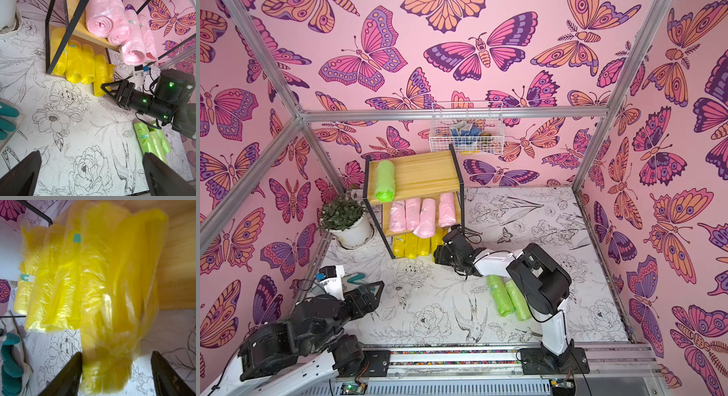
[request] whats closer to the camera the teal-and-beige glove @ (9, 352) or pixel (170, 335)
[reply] Pixel (170, 335) is closer.
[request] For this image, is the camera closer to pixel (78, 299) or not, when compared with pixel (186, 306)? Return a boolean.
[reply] false
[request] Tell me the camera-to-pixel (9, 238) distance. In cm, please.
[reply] I'd say 29.8 centimetres.
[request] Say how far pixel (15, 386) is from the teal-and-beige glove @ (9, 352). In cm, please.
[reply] 8.1 centimetres or so.
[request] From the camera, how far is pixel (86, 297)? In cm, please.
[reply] Close to 8.9 centimetres.
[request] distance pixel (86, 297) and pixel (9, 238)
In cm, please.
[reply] Around 31.5 centimetres, point to point.
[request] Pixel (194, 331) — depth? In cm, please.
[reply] 8.7 centimetres or so.
